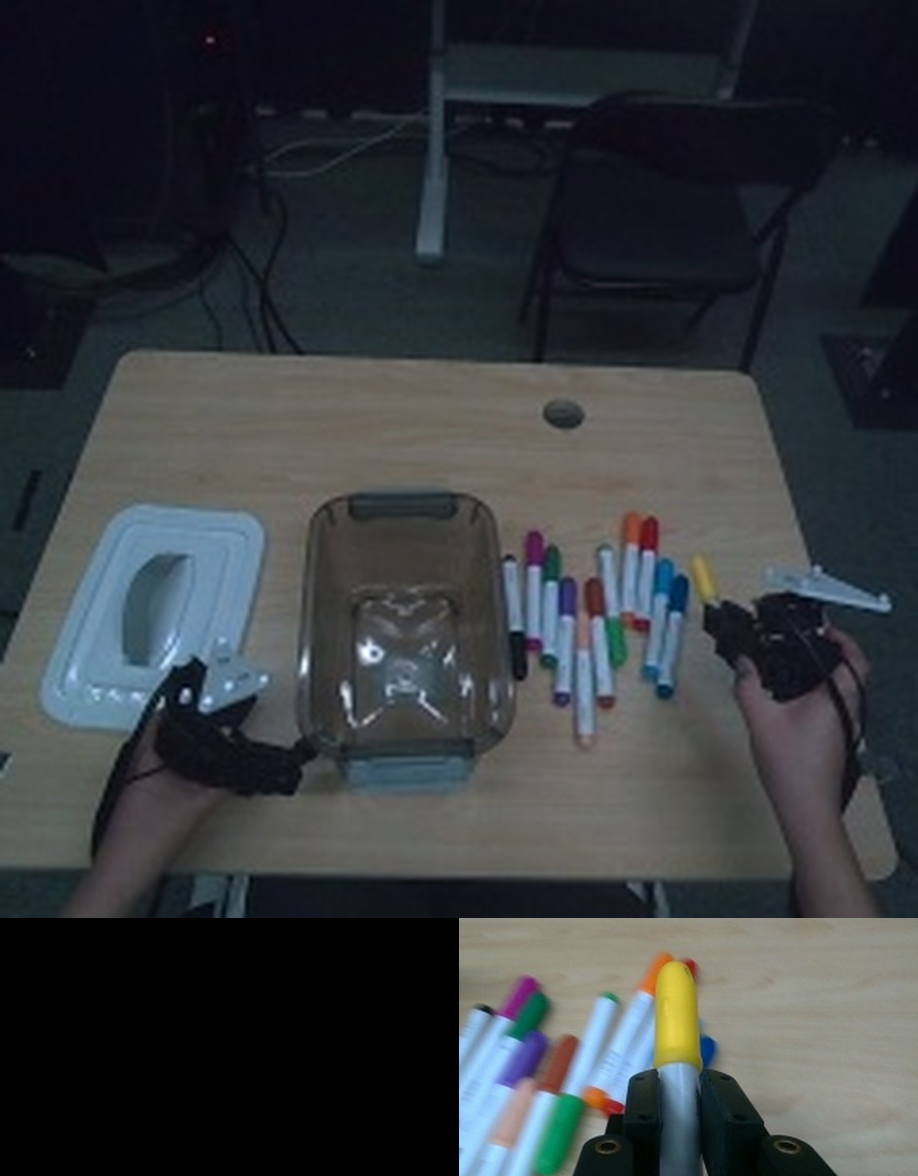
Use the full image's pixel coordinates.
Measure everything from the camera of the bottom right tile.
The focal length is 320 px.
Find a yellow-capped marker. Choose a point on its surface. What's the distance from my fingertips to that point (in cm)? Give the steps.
Where the fingertips would meet: pixel (672, 1102), depth ≈ 11.2 cm
Yellow-capped marker: pixel (675, 1018), depth ≈ 12.3 cm
Forward = object depth − fingertip depth = 12.3 − 11.2 = 1.1 cm
Right of the fingertips ≈ 0.2 cm
Down from the fingertips ≈ -3.1 cm
Straight-line distance = √(forward² + right² + down²) = √(1.1² + 0.2² + (-3.1)²) = 3.3 cm
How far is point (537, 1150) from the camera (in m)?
0.18
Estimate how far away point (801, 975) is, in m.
0.23
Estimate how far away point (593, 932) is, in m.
0.30
